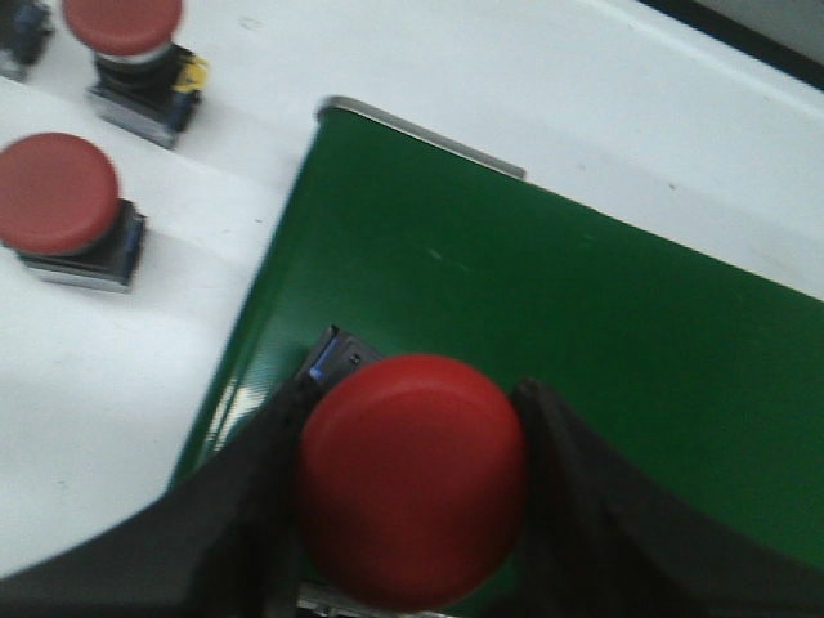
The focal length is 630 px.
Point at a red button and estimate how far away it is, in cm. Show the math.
Location: (58, 180)
Edges: (59, 133), (59, 254)
Size in the image = 254 − 133 = 121 px
Real size ≈ 3.7 cm
Distance = focal length × real size ÷ size in the image = 630 × 3.7 ÷ 121 = 19.3 cm
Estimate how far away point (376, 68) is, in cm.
31.1
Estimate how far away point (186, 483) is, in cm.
8.6
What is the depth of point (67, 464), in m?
0.236
